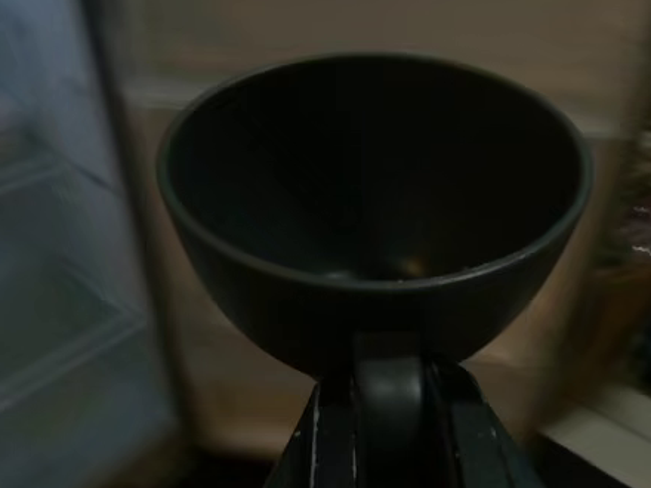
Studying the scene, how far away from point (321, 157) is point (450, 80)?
40 mm

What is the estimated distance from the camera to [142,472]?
2.651ft

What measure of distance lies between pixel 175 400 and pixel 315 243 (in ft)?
2.25

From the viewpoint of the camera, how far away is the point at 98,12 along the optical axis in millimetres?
571

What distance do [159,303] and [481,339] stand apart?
667 millimetres

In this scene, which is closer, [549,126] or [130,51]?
[549,126]

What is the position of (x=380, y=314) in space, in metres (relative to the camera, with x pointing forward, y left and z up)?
(0.100, -0.009, -0.012)

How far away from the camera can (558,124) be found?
0.410ft

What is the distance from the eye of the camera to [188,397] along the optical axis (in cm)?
81.8

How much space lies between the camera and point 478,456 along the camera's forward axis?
0.08 m

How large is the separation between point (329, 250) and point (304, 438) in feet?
0.34

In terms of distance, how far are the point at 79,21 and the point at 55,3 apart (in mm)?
30

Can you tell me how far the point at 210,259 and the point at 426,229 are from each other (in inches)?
3.29

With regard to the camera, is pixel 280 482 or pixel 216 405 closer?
pixel 280 482

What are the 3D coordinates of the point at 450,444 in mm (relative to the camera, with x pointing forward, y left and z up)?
(78, -17, -27)

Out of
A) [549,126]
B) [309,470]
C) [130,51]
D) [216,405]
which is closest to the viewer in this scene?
[309,470]

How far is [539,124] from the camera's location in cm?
13.1

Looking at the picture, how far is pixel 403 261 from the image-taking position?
0.18 m

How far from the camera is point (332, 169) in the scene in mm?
169

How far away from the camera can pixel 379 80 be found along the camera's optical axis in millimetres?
157

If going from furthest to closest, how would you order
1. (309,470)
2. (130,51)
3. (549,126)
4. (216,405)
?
(216,405)
(130,51)
(549,126)
(309,470)

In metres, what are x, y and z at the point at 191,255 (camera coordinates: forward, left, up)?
(0.114, 0.026, -0.002)

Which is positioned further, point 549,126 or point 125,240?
point 125,240
